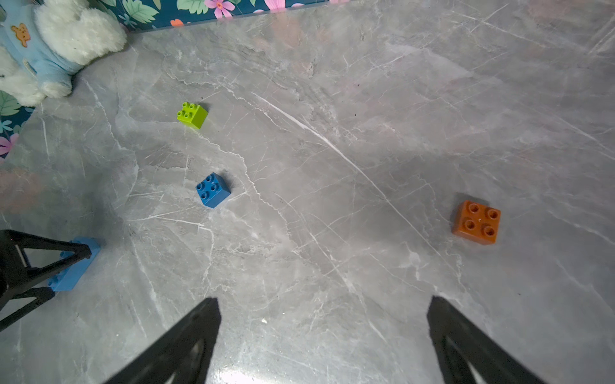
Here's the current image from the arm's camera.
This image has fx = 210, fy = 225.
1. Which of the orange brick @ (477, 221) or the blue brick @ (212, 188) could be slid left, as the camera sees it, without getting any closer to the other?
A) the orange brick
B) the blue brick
B
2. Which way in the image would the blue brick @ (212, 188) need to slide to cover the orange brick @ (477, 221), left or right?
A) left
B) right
B
